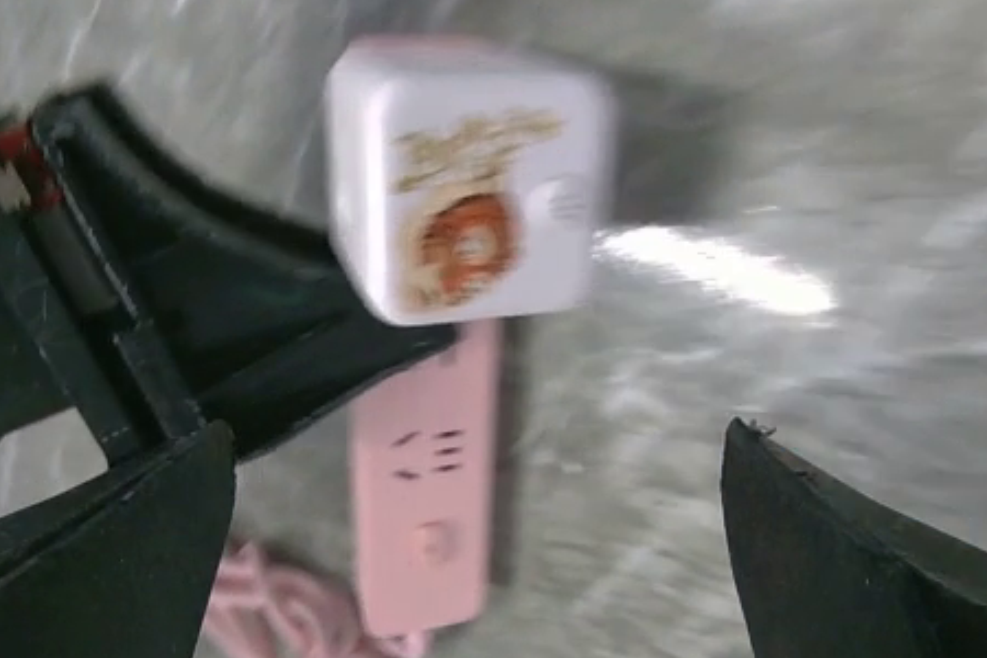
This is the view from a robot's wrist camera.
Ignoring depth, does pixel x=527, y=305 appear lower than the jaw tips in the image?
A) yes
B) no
B
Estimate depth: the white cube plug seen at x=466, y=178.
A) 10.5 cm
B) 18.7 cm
B
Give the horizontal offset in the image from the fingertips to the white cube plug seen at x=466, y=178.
left 0.3 cm
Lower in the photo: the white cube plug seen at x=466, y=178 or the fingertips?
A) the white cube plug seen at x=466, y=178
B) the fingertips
B
